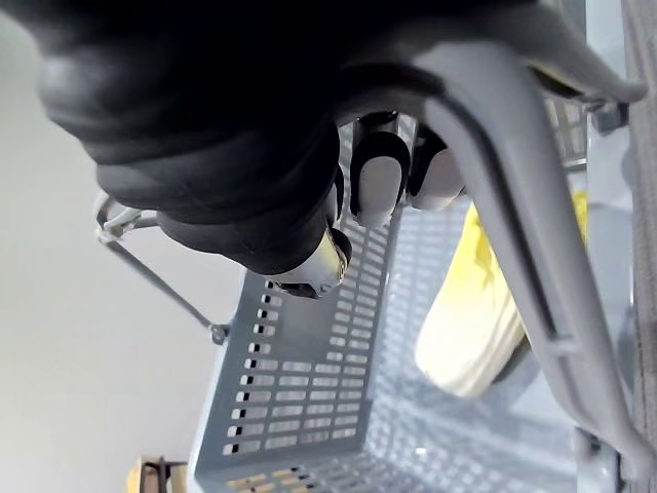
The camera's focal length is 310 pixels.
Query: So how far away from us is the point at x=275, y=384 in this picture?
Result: Roughly 27.4 cm
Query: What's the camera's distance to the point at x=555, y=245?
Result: Roughly 6.5 cm
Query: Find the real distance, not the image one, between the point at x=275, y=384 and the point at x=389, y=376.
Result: Roughly 13.3 cm
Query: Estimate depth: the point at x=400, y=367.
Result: Roughly 33.0 cm
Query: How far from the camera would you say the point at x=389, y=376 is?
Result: Roughly 33.7 cm
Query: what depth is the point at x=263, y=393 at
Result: Roughly 26.6 cm
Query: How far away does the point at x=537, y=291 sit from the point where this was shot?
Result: Roughly 7.2 cm
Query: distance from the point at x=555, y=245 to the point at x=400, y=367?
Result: Roughly 29.3 cm
